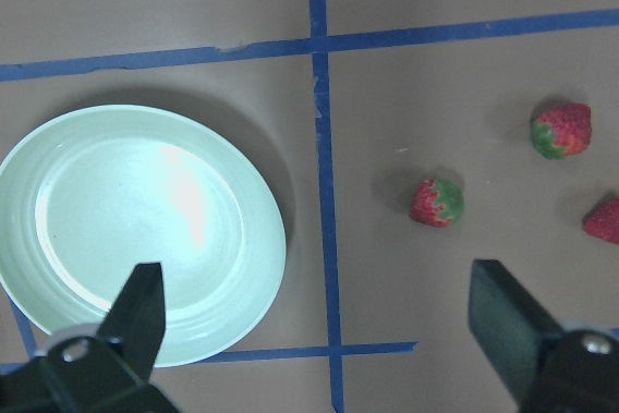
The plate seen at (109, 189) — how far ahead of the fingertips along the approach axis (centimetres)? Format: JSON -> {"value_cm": 17.6}
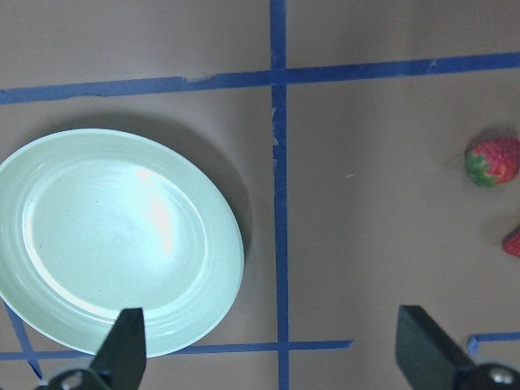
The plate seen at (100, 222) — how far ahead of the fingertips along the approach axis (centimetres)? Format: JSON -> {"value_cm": 16.1}
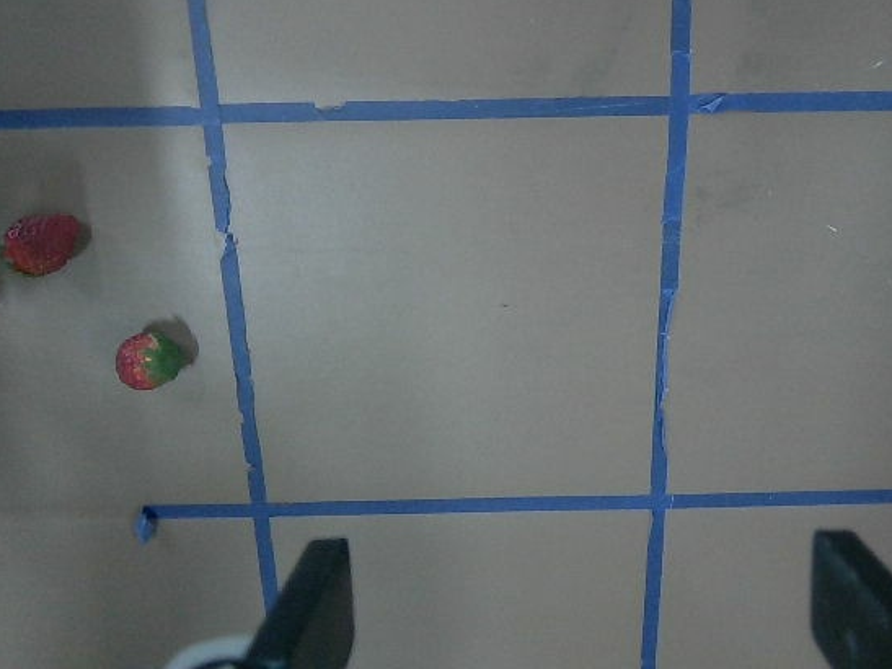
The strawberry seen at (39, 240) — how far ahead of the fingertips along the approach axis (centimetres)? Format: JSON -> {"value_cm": 22.8}
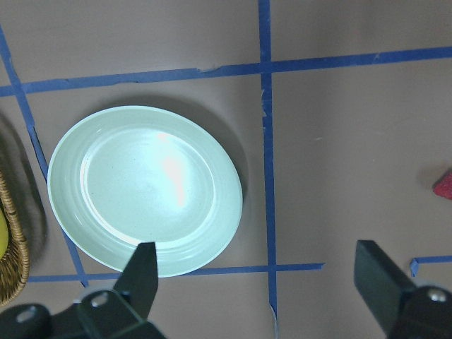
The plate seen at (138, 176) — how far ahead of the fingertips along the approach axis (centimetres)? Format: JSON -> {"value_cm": 18.5}
